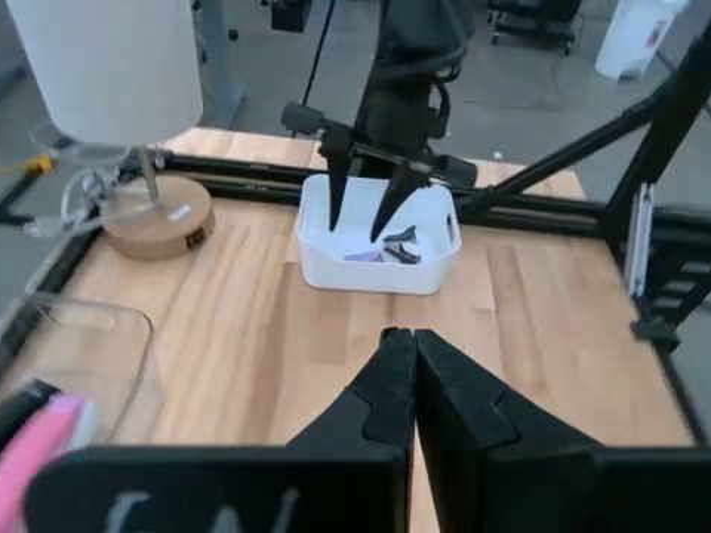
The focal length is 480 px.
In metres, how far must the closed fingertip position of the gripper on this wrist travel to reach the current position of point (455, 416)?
0.038

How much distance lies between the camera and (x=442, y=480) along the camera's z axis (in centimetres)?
8.1

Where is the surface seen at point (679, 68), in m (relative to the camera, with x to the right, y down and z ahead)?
(0.385, -0.235, 0.553)

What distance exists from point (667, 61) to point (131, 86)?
4495 mm

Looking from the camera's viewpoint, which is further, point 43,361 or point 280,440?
point 43,361

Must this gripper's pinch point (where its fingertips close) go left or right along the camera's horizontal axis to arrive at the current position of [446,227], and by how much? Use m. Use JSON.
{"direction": "right", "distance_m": 0.106}

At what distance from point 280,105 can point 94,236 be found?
7.326 ft

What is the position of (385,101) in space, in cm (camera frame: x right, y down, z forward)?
(2.6, -13.9, 40.5)

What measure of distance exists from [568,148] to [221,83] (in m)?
2.252

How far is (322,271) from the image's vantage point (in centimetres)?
59.1

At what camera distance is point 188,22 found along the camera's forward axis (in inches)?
19.06

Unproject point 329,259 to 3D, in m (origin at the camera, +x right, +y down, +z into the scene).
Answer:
(-0.030, -0.008, 0.573)

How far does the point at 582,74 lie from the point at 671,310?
3.267 metres

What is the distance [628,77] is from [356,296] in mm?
3831

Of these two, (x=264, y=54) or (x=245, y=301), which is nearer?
(x=245, y=301)

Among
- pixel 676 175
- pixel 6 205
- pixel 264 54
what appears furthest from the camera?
pixel 264 54

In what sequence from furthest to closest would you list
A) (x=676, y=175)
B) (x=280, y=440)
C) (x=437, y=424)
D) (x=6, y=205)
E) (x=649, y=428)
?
(x=676, y=175)
(x=6, y=205)
(x=649, y=428)
(x=280, y=440)
(x=437, y=424)

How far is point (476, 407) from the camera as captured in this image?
6.8 centimetres

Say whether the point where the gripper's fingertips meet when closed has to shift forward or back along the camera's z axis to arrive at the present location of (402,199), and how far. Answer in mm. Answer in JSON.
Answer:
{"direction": "forward", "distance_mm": 339}

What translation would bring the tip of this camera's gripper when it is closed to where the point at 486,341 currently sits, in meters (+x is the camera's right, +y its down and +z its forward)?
(0.144, 0.070, 0.463)

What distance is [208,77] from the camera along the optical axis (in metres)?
2.511

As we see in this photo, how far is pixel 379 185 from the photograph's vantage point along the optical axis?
0.650 m

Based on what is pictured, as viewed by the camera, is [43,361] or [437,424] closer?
[437,424]

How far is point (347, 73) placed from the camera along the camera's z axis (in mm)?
3060

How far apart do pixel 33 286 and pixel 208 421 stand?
0.274m

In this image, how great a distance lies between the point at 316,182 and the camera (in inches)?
25.16

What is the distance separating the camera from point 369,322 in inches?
22.79
